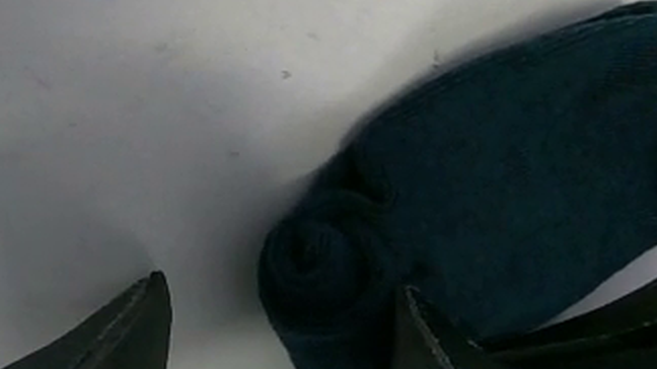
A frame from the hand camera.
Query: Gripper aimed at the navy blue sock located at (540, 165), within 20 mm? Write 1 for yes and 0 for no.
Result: 0
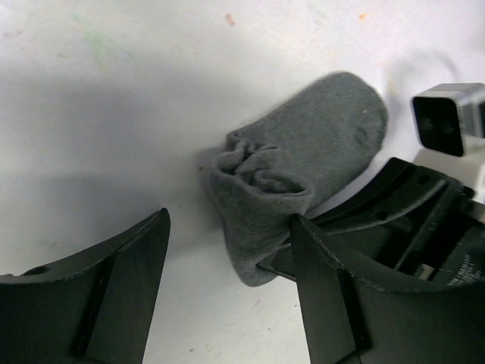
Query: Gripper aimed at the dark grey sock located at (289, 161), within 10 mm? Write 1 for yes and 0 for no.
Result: 0
